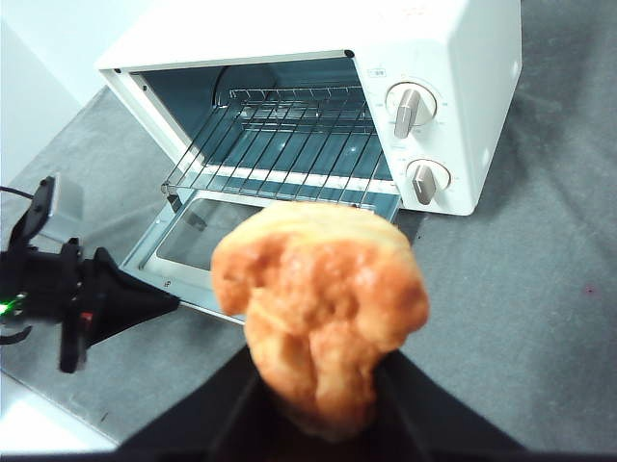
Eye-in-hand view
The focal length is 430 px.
Out of the surface at (432, 405) and the surface at (580, 170), which one is the farther away? -> The surface at (580, 170)
Does this frame include the bread? True or false? -> True
distance from camera to the surface at (602, 84)? -> Around 17.7 inches
